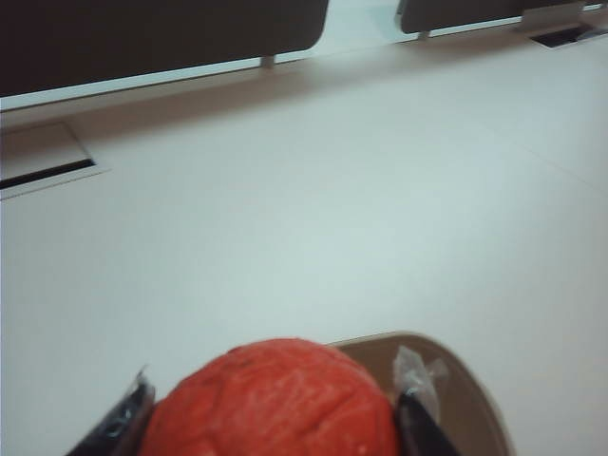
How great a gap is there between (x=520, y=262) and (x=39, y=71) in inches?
21.77

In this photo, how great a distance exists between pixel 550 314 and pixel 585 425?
0.101m

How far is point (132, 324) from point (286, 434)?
10.72 inches

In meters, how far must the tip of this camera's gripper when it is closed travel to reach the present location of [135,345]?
0.243

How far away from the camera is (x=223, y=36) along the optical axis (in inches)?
23.46

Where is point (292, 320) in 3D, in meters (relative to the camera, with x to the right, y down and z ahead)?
(-0.016, 0.072, 0.341)

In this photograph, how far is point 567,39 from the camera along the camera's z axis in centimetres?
105.4

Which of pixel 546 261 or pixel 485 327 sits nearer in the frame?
pixel 485 327

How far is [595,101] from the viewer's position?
2.614 ft

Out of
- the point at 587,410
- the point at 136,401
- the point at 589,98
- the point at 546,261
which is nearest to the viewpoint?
the point at 136,401

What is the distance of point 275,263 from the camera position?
0.381 meters

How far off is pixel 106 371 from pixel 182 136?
11.64 inches

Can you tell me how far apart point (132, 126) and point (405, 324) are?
374 mm

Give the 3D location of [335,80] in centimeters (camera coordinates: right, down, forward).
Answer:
(3.8, -23.6, 68.5)

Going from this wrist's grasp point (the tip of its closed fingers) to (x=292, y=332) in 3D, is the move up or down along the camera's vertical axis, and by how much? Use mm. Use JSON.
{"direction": "down", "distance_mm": 42}

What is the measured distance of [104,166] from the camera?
44.1 cm

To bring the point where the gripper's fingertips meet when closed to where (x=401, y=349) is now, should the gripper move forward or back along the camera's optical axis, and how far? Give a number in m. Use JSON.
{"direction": "forward", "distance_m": 0.191}

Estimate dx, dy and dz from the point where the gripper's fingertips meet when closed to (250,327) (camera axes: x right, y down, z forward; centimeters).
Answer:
(-3.8, 3.7, 23.5)

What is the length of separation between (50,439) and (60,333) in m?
0.074

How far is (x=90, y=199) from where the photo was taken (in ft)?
1.327

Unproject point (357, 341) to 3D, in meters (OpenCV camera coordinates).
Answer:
(0.030, 0.073, 0.280)

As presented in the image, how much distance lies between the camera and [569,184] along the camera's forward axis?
56.0cm

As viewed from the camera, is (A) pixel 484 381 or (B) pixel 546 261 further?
(B) pixel 546 261

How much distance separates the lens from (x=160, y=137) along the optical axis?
0.494 m

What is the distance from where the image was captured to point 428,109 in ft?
2.161

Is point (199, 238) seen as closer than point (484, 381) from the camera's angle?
No

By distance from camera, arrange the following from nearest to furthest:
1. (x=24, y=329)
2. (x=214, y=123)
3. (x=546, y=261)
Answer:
(x=24, y=329) < (x=546, y=261) < (x=214, y=123)
